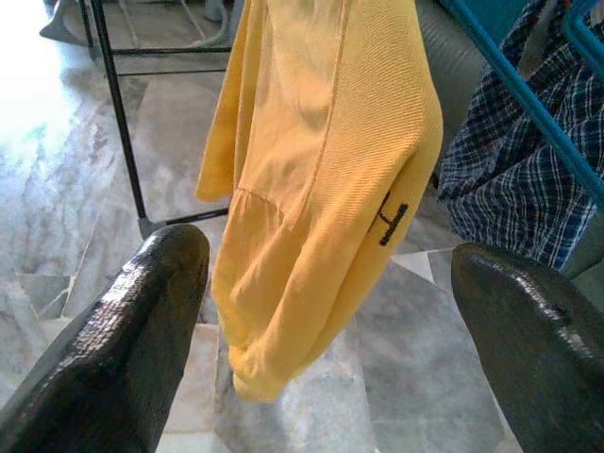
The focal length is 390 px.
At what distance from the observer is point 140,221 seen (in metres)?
0.859

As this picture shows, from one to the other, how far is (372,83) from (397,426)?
791 mm

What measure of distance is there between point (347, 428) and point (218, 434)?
0.248 m

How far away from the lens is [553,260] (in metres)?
0.446

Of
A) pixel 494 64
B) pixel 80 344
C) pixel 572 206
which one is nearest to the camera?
pixel 80 344

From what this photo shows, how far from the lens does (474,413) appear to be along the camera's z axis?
0.833 m

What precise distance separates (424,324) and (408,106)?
889 millimetres

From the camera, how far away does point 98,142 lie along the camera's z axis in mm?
1060

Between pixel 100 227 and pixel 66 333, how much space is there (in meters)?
0.955

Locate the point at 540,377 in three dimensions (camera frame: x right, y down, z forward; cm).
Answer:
(4.1, 2.6, 6.7)

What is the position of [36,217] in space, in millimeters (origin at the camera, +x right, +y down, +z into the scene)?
(-629, -24, 881)

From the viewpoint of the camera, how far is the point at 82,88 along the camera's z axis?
1182mm

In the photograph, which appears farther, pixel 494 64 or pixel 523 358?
pixel 494 64

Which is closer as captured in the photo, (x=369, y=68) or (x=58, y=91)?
(x=369, y=68)

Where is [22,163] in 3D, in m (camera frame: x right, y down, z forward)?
(-0.720, -0.162, 0.958)

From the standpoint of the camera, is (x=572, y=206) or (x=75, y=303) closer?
(x=572, y=206)

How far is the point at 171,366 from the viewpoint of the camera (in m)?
0.075

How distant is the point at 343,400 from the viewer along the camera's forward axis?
0.781 meters

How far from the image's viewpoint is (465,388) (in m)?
0.864

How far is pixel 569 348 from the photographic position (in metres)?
0.061

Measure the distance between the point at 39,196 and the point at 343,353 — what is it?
0.807 meters

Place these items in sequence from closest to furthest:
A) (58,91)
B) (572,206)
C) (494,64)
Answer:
(494,64), (572,206), (58,91)

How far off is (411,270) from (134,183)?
722mm
